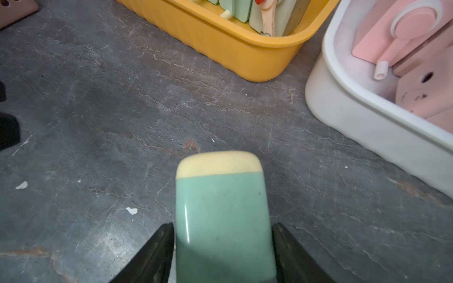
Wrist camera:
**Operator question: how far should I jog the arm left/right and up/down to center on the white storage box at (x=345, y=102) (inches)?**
4.2 in to the right / 2.1 in up

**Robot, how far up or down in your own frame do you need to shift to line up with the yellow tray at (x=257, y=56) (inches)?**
3.4 in up

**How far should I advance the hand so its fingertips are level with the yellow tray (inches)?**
4.5 in

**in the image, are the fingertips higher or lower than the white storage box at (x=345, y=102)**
lower

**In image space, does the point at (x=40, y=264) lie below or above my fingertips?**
below

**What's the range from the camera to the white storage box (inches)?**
5.5 in

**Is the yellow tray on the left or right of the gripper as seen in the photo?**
right

